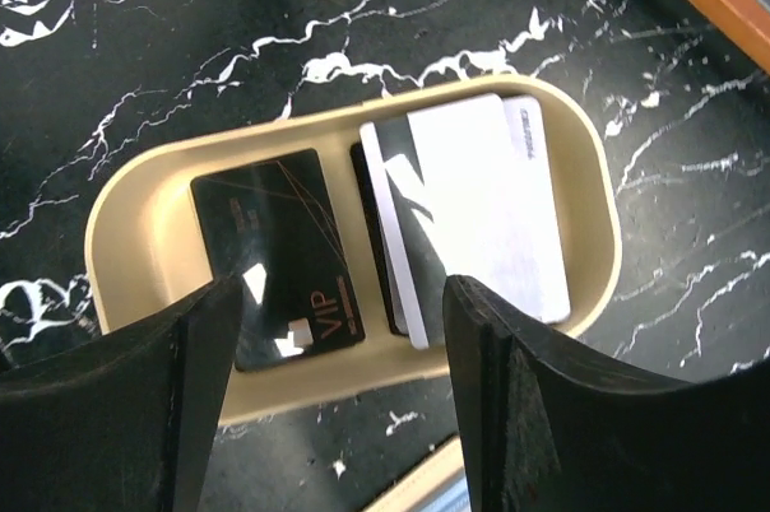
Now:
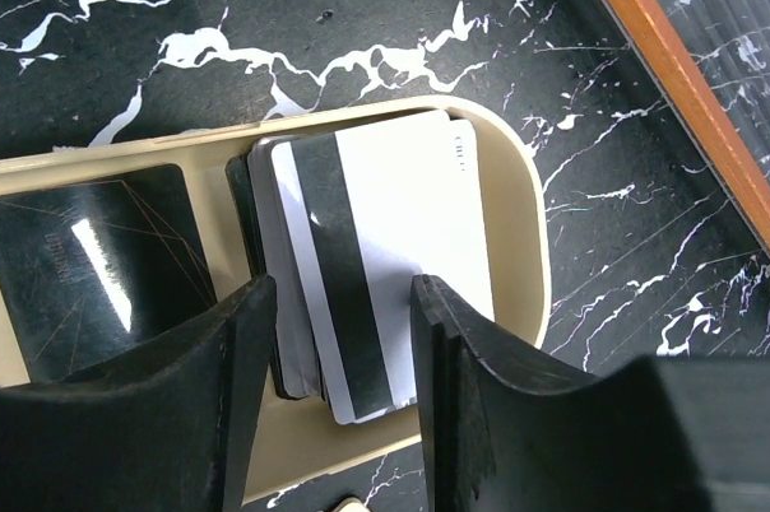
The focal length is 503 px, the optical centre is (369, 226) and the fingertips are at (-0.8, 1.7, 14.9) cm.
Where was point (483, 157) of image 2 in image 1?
[548, 126]
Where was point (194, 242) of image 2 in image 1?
[326, 206]
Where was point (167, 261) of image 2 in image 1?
[308, 220]
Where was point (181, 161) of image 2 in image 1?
[317, 145]
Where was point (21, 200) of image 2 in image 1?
[216, 177]
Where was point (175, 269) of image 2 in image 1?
[313, 225]
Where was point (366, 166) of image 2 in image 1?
[439, 138]
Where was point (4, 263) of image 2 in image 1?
[206, 220]
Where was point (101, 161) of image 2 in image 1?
[258, 140]
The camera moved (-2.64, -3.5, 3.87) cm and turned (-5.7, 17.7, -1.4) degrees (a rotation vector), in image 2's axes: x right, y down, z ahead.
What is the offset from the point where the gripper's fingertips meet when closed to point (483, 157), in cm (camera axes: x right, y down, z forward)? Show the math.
Same point in image 1: (548, 126)
Lens distortion: small
With the camera's turn undone = (548, 126) rotated by (5.7, -17.7, 1.4) degrees = (391, 82)
Parallax in x = 391 - 483 = -92 px
Pixels from centre = 391 - 369 = 22 px
Depth = (focal length · move right - pixels from centre · move ahead) / parallax = (503 · (-2.64) - 22 · 3.87) / (-92) = (-1327.92 - 85.14) / (-92) = -1413.06 / (-92) = 15.4 cm
Right of the camera = (x - centre x) · depth / focal length = (483 - 369) · 15.4 / 503 = 3.5 cm
Down from the camera = (y - centre y) · depth / focal length = (157 - 226) · 15.4 / 503 = -2.1 cm
Offset = (right, down, depth) - fingertips = (3.5, -2.1, 15.4) - (-0.8, 1.7, 14.9) = (4.3, -3.8, 0.5) cm
Would closing now pinch that exact spot? no
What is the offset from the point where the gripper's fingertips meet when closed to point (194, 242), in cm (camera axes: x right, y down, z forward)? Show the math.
Same point in image 1: (326, 206)
Lens distortion: small
With the camera's turn undone = (326, 206) rotated by (5.7, -17.7, 1.4) degrees = (160, 148)
Parallax in y = 148 - 242 = -94 px
Pixels from centre = 148 - 226 = -78 px
Depth = (focal length · move down - pixels from centre · move ahead) / parallax = (503 · (-3.5) - (-78) · 3.87) / (-94) = (-1760.5 - (-301.86)) / (-94) = -1458.64 / (-94) = 15.5 cm
Right of the camera = (x - centre x) · depth / focal length = (194 - 369) · 15.5 / 503 = -5.4 cm
Down from the camera = (y - centre y) · depth / focal length = (242 - 226) · 15.5 / 503 = 0.5 cm
Offset = (right, down, depth) - fingertips = (-5.4, 0.5, 15.5) - (-0.8, 1.7, 14.9) = (-4.6, -1.2, 0.6) cm
Would closing now pinch that exact spot? maybe
